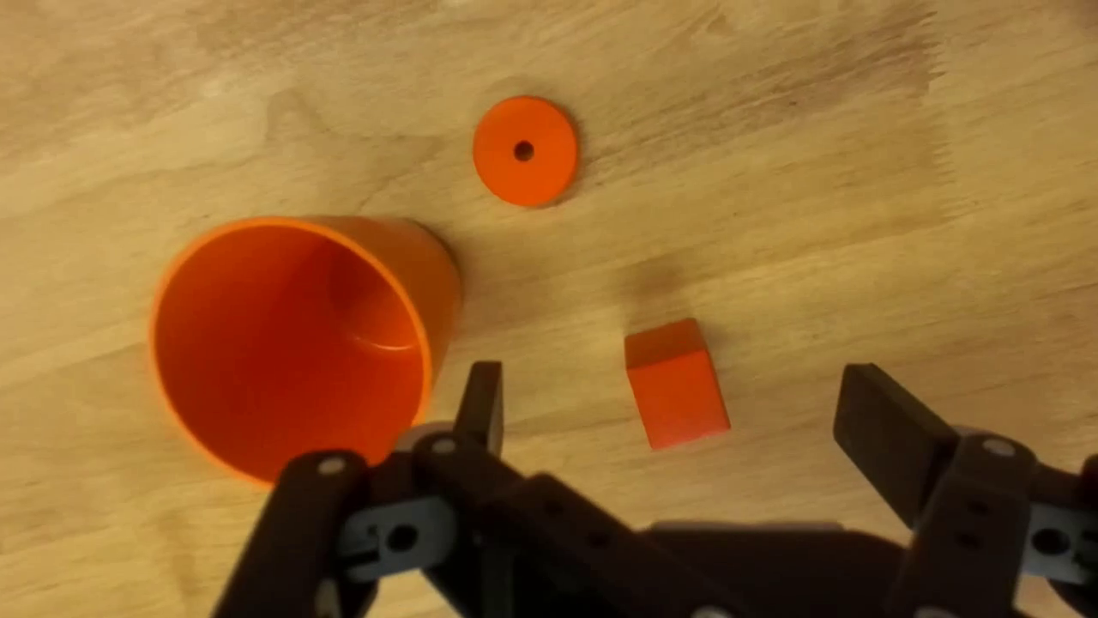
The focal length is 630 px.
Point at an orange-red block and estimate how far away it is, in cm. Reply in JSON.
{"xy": [669, 363], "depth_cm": 20.7}
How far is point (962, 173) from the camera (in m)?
0.216
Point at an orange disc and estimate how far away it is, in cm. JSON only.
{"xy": [524, 140], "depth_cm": 21.6}
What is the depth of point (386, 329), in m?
0.247
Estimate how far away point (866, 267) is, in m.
0.227
